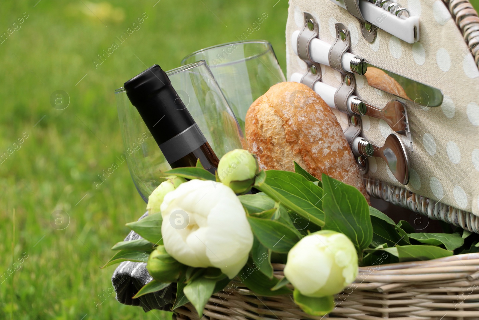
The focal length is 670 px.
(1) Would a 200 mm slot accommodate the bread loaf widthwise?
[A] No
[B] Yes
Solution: [B]
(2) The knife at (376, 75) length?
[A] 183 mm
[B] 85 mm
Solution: [A]
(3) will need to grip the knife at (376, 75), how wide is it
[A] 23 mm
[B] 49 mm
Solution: [A]
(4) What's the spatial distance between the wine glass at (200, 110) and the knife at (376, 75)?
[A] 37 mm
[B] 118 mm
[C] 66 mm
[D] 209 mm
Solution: [D]
